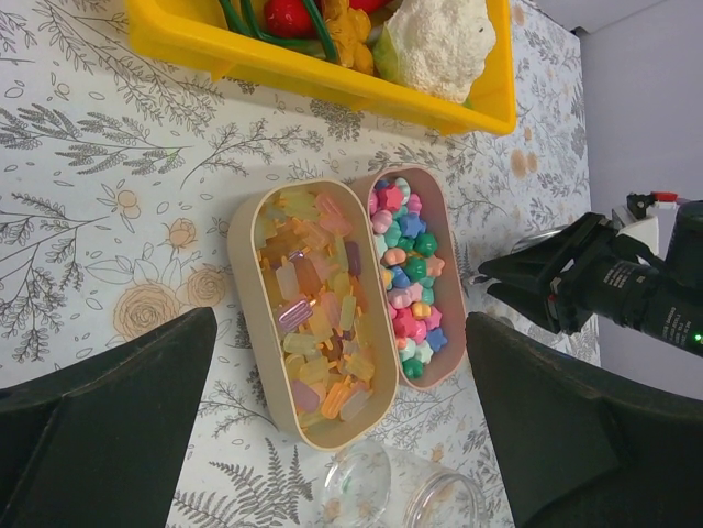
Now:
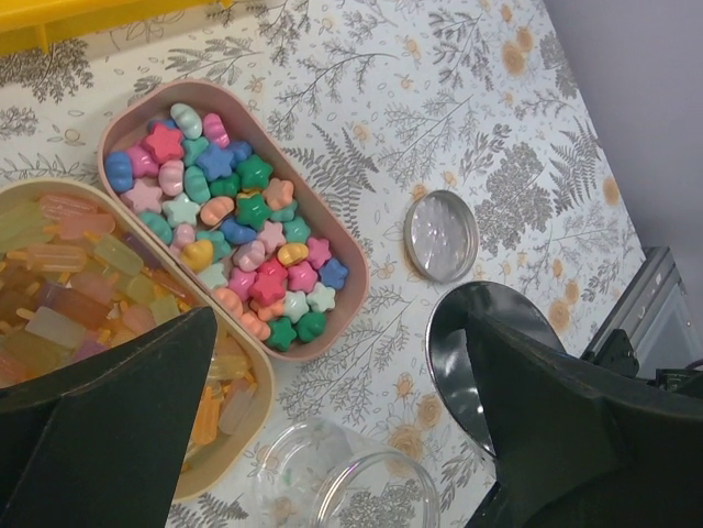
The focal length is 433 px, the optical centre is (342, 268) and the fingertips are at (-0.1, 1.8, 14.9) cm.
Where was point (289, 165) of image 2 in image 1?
[451, 251]
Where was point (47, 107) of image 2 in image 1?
[331, 140]
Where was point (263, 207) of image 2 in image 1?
[423, 269]
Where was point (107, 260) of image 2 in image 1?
[338, 252]
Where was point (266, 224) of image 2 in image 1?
[416, 282]
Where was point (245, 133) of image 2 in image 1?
[430, 217]
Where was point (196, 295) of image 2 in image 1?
[374, 305]
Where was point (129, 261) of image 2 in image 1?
[344, 260]
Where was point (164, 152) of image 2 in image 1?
[391, 203]
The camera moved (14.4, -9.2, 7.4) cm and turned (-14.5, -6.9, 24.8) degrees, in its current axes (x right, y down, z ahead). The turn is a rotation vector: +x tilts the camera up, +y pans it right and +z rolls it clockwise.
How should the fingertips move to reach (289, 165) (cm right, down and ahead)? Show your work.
Match in image 1: (451, 251)
Lens distortion: small
Corrected for the turn = (451, 251) rotated by (14.5, 6.9, -24.8) degrees = (471, 77)
Disparity in x = 471 - 289 = 182 px
Pixels from centre = 471 - 342 = 129 px
Depth = (focal length · move right - pixels from centre · move ahead) / disparity = (433 · 14.4 - 129 · 7.4) / 182 = (6235.2 - 954.6) / 182 = 5280.6 / 182 = 29.0 cm
Right of the camera = (x - centre x) · depth / focal length = (289 - 342) · 29.0 / 433 = -3.5 cm
Down from the camera = (y - centre y) · depth / focal length = (165 - 268) · 29.0 / 433 = -6.9 cm
Offset = (right, down, depth) - fingertips = (-3.5, -6.9, 29.0) - (-0.1, 1.8, 14.9) = (-3.4, -8.7, 14.1) cm
Between the fingers? no
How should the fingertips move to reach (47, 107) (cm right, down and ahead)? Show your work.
Match in image 1: (331, 140)
Lens distortion: small
Corrected for the turn = (331, 140) rotated by (14.5, 6.9, -24.8) degrees = (300, 20)
Disparity in x = 300 - 47 = 253 px
Pixels from centre = 300 - 342 = -42 px
Depth = (focal length · move right - pixels from centre · move ahead) / disparity = (433 · 14.4 - (-42) · 7.4) / 253 = (6235.2 - (-310.8)) / 253 = 6546 / 253 = 25.9 cm
Right of the camera ≈ -18.0 cm
Down from the camera ≈ -9.8 cm
Offset = (right, down, depth) - fingertips = (-18.0, -9.8, 25.9) - (-0.1, 1.8, 14.9) = (-17.9, -11.6, 11.0) cm
Between the fingers? no
